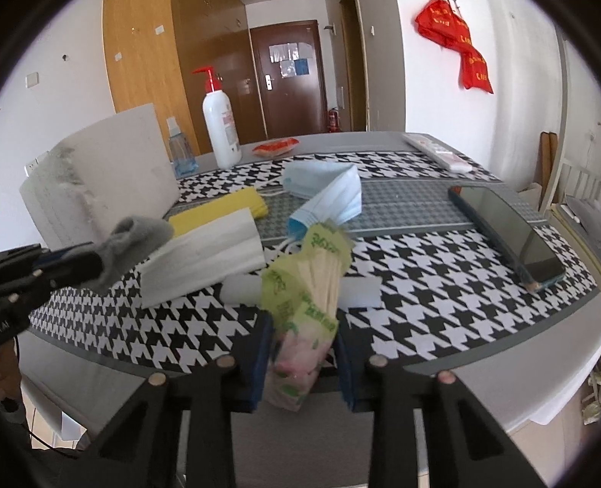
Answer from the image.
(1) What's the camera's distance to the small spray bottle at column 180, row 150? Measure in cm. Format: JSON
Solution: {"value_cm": 39.1}
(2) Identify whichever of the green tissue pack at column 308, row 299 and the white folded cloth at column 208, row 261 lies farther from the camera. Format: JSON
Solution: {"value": "white folded cloth"}
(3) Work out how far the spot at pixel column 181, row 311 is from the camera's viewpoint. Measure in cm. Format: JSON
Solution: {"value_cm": 15.5}
